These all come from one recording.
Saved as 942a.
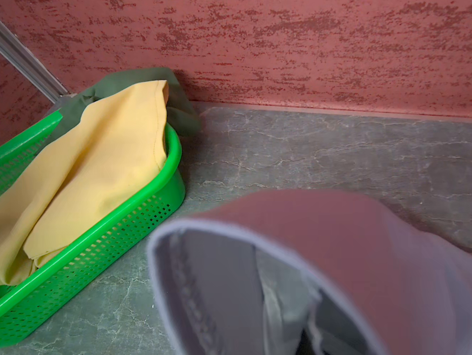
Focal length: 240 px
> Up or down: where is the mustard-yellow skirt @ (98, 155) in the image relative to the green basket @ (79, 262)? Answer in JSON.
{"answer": "up"}
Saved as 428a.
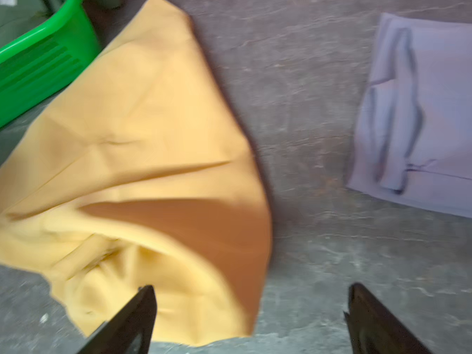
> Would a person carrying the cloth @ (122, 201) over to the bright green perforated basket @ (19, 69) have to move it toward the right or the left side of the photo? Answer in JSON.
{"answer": "left"}
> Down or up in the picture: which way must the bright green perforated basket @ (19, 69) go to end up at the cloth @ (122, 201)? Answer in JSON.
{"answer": "down"}
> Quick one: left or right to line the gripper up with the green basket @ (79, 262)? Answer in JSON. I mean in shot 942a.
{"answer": "left"}
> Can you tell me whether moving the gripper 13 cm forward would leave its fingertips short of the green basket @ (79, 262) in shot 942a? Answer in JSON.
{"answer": true}
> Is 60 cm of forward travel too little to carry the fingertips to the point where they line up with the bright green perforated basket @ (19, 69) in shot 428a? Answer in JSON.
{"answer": false}
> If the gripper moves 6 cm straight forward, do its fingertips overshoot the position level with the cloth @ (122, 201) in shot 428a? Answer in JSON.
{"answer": false}
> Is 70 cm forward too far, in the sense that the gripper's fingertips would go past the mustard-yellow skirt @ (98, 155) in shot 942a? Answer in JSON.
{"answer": true}
